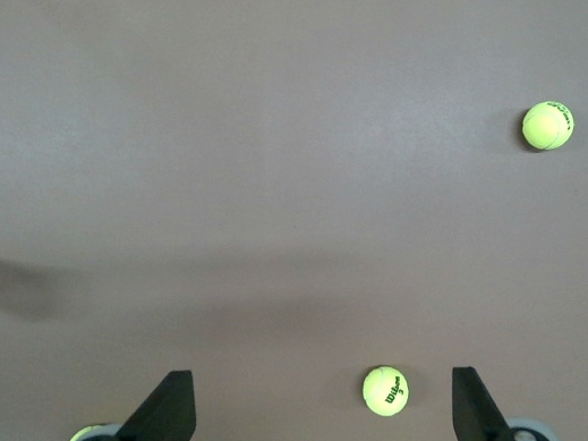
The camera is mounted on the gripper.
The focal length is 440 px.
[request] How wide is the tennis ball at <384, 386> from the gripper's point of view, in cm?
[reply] around 7 centimeters
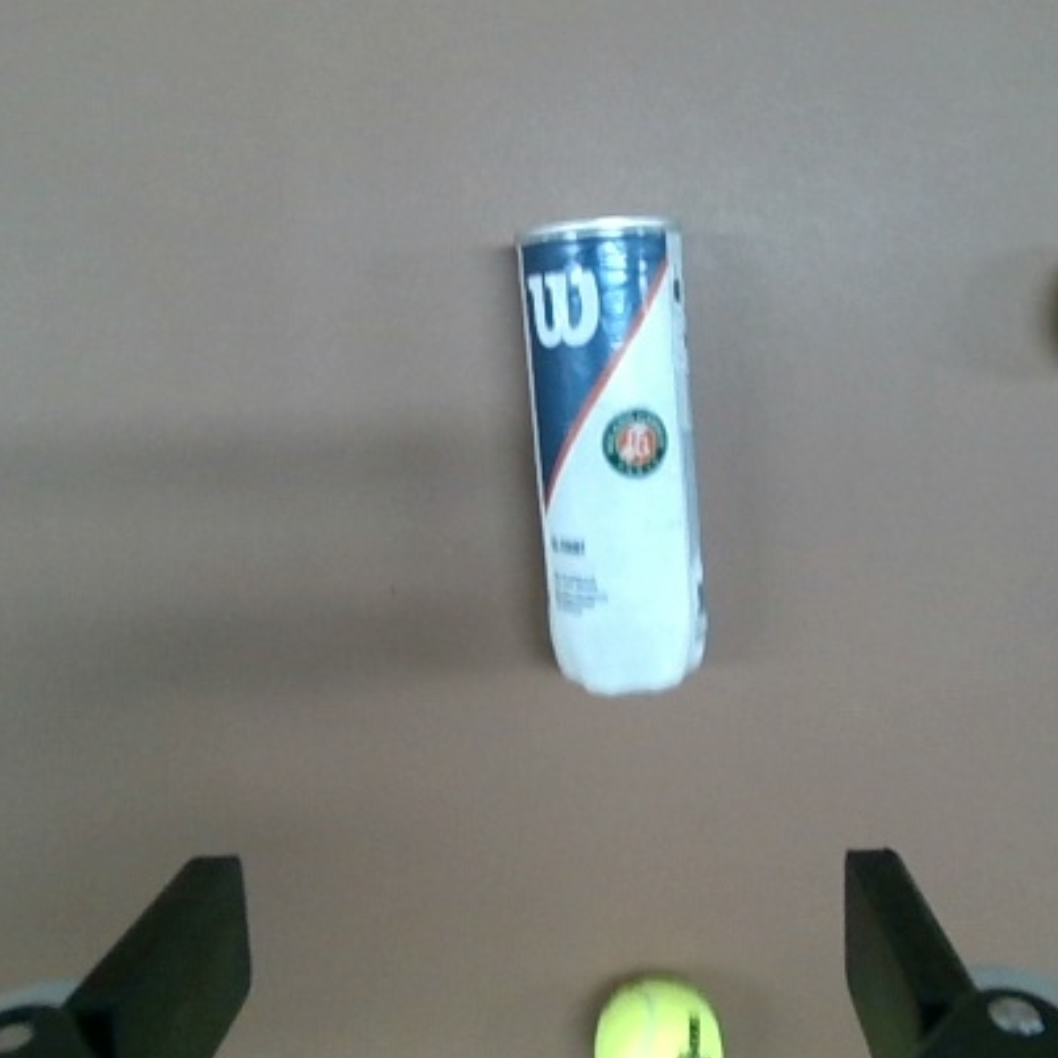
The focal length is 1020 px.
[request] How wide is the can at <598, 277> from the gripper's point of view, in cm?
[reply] around 7 centimeters
